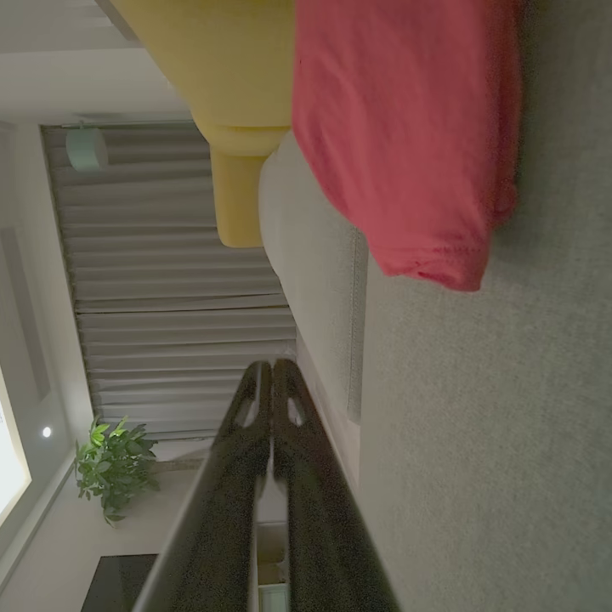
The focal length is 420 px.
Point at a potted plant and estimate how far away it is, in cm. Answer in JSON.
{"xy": [115, 462], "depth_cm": 333.3}
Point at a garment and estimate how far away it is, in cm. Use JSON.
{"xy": [405, 127], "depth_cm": 17.8}
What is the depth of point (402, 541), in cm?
29.5
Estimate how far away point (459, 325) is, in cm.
20.9
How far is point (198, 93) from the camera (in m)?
0.924
